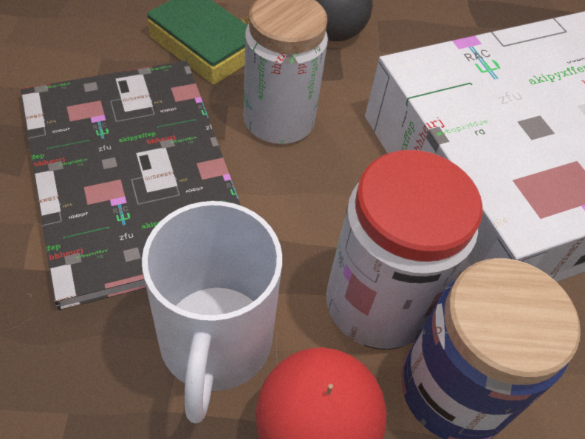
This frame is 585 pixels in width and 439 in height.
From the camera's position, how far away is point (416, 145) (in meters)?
0.50

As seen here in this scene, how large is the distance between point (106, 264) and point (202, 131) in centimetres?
14.2

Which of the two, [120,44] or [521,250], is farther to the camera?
[120,44]

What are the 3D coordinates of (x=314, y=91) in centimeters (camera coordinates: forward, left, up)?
(51.0, -1.7, 10.1)

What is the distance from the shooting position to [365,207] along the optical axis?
35.5 centimetres

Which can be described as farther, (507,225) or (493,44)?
(493,44)

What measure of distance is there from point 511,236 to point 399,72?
16.4 centimetres

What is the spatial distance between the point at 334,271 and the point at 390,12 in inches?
13.87

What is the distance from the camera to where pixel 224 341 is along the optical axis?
0.36 meters

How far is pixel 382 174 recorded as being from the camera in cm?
37.0

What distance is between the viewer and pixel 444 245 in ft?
1.13

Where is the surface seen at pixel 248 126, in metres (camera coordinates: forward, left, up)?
(0.546, 0.037, 0.079)

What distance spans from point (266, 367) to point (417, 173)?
16.7cm

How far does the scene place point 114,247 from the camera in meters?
0.46

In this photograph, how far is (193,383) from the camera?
0.34m

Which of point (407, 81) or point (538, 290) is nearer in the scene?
point (538, 290)

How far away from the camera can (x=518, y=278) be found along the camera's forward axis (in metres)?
0.35
